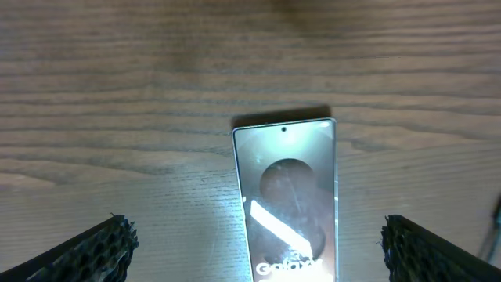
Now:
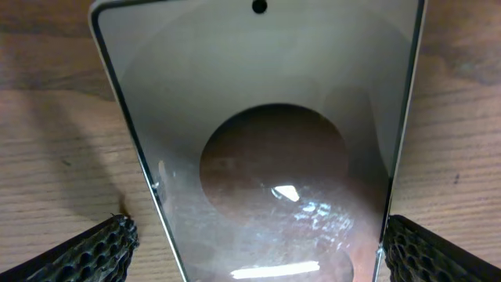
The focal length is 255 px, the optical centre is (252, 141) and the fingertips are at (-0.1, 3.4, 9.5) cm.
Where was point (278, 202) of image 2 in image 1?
[289, 198]
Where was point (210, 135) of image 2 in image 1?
[264, 170]
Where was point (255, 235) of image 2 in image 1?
[280, 214]
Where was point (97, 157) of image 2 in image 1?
[215, 179]
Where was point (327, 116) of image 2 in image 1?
[307, 163]
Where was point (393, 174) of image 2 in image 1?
[334, 187]
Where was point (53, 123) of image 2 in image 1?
[202, 164]
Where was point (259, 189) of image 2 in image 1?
[281, 192]
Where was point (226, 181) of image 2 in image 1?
[269, 188]
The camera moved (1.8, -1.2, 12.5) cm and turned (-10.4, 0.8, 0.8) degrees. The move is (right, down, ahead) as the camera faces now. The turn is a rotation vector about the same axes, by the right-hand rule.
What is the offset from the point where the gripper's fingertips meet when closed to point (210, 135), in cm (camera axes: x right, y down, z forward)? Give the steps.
Same point in image 1: (264, 170)
Lens distortion: small
Corrected for the turn = (264, 170) rotated by (10.4, -0.8, -0.8) degrees = (260, 123)
Parallax in x = 260 - 210 = 50 px
Pixels from centre = 260 - 252 = 8 px
Depth = (focal length * move right - pixels from centre * move ahead) / parallax = (255 * 1.8 - 8 * 12.5) / 50 = (459 - 100) / 50 = 359 / 50 = 7.2 cm
Right of the camera = (x - centre x) * depth / focal length = (210 - 252) * 7.2 / 255 = -1.2 cm
Down from the camera = (y - centre y) * depth / focal length = (135 - 141) * 7.2 / 255 = -0.2 cm
Offset = (right, down, depth) - fingertips = (-1.2, -0.2, 7.2) - (-0.1, 3.4, 9.5) = (-1.1, -3.6, -2.3) cm
Would the fingertips close on that exact spot? no
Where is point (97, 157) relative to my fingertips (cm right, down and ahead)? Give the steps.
Same point in image 1: (215, 179)
Lens distortion: small
Corrected for the turn = (215, 179) rotated by (10.4, -0.8, -0.8) degrees = (212, 133)
Parallax in x = 212 - 97 = 115 px
Pixels from centre = 212 - 252 = -40 px
Depth = (focal length * move right - pixels from centre * move ahead) / parallax = (255 * 1.8 - (-40) * 12.5) / 115 = (459 - (-500)) / 115 = 959 / 115 = 8.3 cm
Right of the camera = (x - centre x) * depth / focal length = (97 - 252) * 8.3 / 255 = -5.0 cm
Down from the camera = (y - centre y) * depth / focal length = (157 - 141) * 8.3 / 255 = 0.5 cm
Offset = (right, down, depth) - fingertips = (-5.0, 0.5, 8.3) - (-0.1, 3.4, 9.5) = (-4.9, -2.9, -1.2) cm
Would the fingertips close on that exact spot? no
